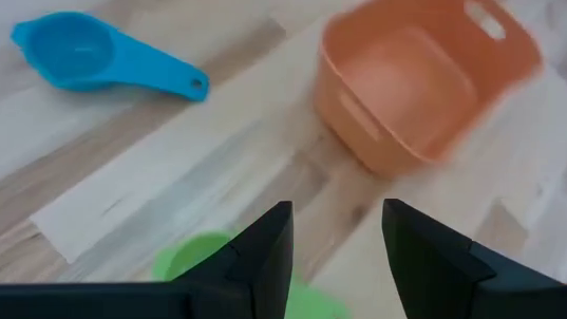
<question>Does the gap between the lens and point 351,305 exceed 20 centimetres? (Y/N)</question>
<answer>Y</answer>
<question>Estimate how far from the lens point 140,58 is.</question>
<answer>27.8 centimetres</answer>
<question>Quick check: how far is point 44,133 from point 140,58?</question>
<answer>9.0 centimetres</answer>
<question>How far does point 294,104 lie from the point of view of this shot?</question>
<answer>32.6 centimetres</answer>
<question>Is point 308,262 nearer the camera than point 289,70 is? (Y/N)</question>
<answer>Y</answer>
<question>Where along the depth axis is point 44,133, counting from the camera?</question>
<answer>26.5 centimetres</answer>
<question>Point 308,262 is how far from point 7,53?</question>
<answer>29.3 centimetres</answer>
